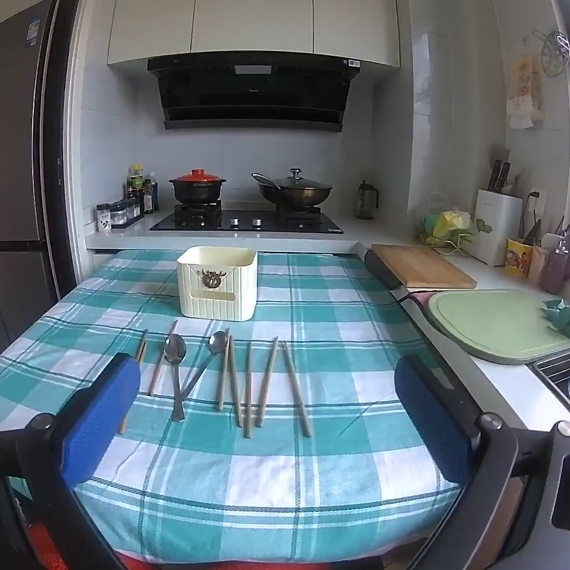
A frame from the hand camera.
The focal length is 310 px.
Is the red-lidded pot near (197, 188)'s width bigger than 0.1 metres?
Yes
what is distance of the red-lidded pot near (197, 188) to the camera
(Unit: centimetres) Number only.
126.0
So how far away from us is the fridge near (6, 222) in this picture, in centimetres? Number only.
97.5
